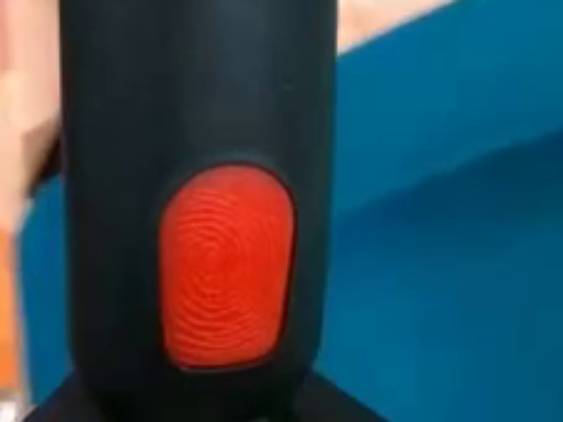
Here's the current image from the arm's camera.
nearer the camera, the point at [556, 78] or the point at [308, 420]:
the point at [308, 420]
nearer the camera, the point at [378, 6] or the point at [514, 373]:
the point at [514, 373]
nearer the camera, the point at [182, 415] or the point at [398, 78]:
the point at [182, 415]
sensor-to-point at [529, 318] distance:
25.1 centimetres
